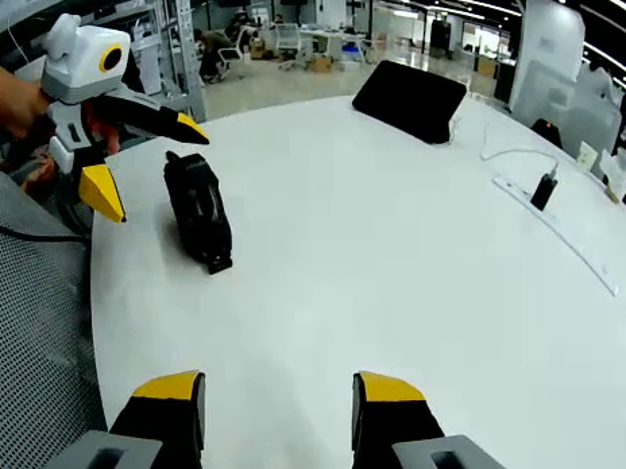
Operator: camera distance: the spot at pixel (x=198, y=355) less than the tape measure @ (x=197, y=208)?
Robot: yes
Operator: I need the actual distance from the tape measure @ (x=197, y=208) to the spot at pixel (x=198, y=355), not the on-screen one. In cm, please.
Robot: 13.3 cm
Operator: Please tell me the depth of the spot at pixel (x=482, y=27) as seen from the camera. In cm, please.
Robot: 349.7 cm
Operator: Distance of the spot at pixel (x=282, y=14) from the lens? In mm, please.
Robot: 4206 mm
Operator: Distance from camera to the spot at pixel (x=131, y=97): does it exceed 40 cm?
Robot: no
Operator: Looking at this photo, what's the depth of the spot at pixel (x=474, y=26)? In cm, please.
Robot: 360.5 cm
